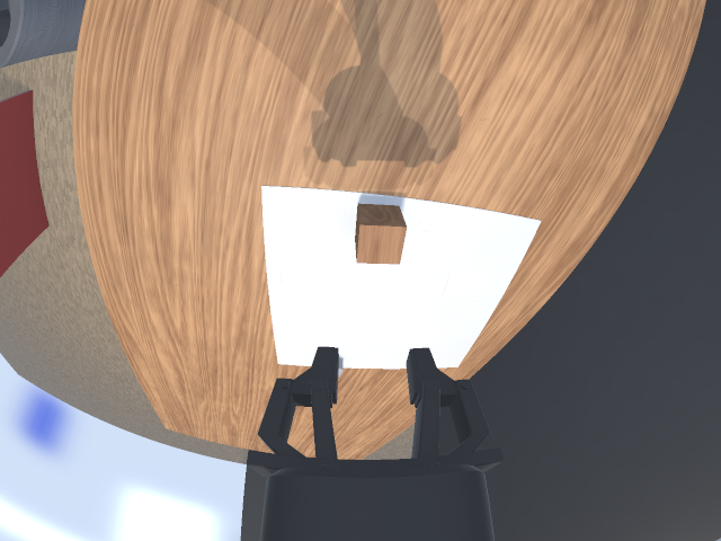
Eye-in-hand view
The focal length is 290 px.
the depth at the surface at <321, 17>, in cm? 14.4 cm
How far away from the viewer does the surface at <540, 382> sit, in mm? 541 mm
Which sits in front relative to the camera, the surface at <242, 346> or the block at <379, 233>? the block at <379, 233>
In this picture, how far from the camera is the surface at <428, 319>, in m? 0.338 m
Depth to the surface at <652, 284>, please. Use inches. 13.2 in
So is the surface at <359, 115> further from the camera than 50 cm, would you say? no
